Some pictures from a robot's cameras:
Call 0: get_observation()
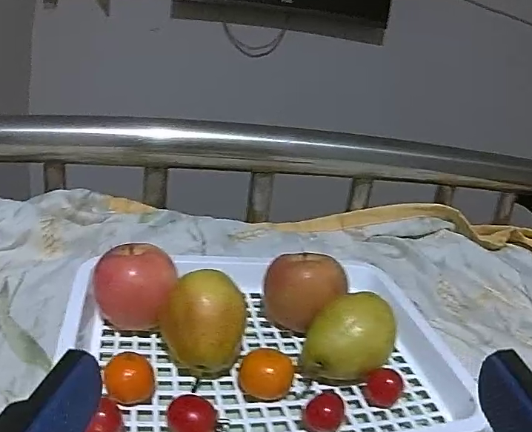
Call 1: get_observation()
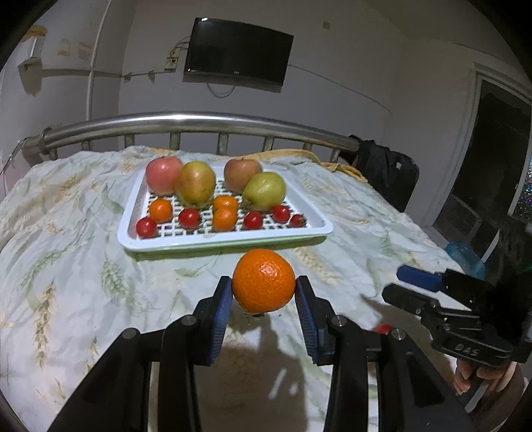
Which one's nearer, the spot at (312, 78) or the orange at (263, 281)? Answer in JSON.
{"value": "orange at (263, 281)"}
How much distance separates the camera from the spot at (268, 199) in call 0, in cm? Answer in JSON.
{"value_cm": 62}
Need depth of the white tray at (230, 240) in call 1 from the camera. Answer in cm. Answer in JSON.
{"value_cm": 24}
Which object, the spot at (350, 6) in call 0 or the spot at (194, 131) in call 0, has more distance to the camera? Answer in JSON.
{"value": "spot at (350, 6) in call 0"}
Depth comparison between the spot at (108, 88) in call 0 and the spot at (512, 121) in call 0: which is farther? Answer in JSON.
{"value": "spot at (512, 121) in call 0"}
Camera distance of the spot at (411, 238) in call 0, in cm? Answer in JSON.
{"value_cm": 64}
